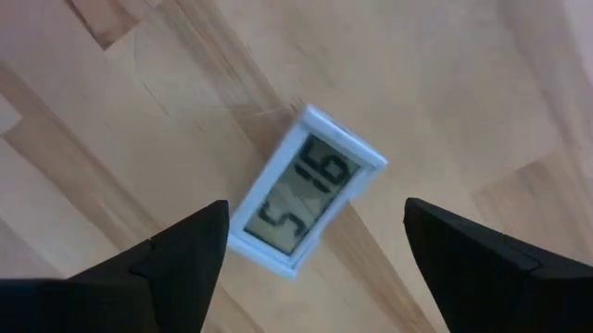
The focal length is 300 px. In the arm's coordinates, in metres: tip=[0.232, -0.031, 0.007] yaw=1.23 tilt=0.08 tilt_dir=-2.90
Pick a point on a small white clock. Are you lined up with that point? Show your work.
Small white clock: at (304, 192)
Going straight down, the gripper lands at: (322, 202)
Offset right in the picture ≈ -0.007 m
Offset up in the picture ≈ 0.005 m
Picture right, in the arm's axes = (cos(yaw), sin(yaw)) = (cos(1.23), sin(1.23)) = (0.334, 0.942)
Picture up, in the arm's axes = (-sin(yaw), cos(yaw)) = (-0.942, 0.334)
Move = offset right × picture right + offset up × picture up = -0.007 × (0.334, 0.942) + 0.005 × (-0.942, 0.334) = (-0.007, -0.005) m
Goal = tip + move = (0.232, -0.031) + (-0.007, -0.005) = (0.225, -0.036) m
Length of the move = √((-0.007)² + (-0.005)²) = 0.009 m
Lined up (within 0.02 m)? 0.009 < 0.02, so yes
